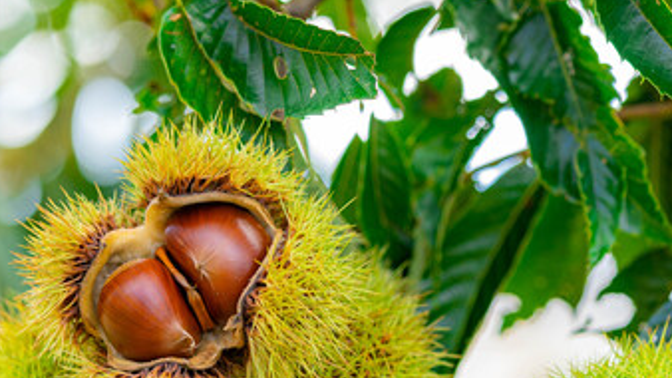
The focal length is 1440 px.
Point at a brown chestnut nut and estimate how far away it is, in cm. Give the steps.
Position in the image: (217, 253)
Edge pixels: (201, 205), (235, 311)
Size in pixels = sqrt((235 - 201)^2 + (311 - 205)^2) = 111 px
True size: about 3.0 cm
Depth = focal length * true size / size in pixels = 1440 * 3.0 / 111 = 38.9 cm
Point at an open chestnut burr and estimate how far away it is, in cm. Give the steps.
Position in the image: (177, 281)
Edge pixels: (104, 343), (263, 207)
Size in pixels = sqrt((263 - 104)^2 + (343 - 207)^2) = 209 px
True size: about 5.6 cm
Depth = focal length * true size / size in pixels = 1440 * 5.6 / 209 = 38.6 cm
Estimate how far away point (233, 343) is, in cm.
38.2
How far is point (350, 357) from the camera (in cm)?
39.1
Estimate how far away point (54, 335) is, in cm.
38.4
